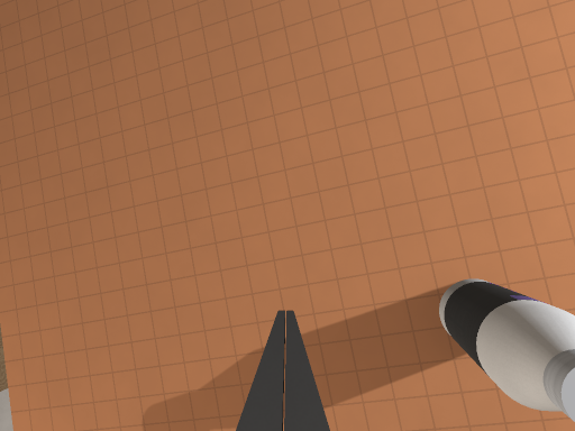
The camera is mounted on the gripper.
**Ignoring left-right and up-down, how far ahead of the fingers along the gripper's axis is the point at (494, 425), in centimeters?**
about 5 cm

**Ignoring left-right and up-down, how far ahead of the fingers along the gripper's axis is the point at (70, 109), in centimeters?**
about 26 cm

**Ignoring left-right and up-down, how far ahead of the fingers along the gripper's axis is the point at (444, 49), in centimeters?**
about 21 cm

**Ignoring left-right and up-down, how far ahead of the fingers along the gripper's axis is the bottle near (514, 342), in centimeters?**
about 1 cm

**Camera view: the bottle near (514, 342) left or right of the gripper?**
right

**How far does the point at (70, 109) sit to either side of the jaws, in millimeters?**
left 241 mm

